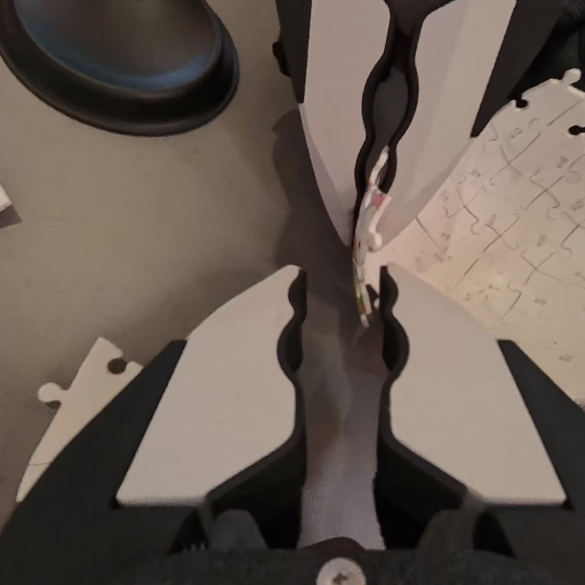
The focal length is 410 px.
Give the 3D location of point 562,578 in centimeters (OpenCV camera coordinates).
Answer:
(3.5, 3.7, 4.8)

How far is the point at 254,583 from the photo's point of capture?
49mm

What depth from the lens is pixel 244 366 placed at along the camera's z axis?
88 mm

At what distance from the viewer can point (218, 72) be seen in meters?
0.19

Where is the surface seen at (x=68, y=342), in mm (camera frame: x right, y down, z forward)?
(-72, 17, 148)

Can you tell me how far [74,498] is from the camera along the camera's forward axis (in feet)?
0.22

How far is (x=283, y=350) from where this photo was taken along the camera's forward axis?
0.309 feet

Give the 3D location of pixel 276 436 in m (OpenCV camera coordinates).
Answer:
(-0.002, 0.025, 0.072)

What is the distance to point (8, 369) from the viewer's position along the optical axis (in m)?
0.14

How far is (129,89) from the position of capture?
16.9 centimetres

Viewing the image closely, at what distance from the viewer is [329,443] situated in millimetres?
159

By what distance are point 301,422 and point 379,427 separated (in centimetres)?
1.4

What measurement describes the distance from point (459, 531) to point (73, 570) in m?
0.05

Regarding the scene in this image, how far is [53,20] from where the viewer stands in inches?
6.65
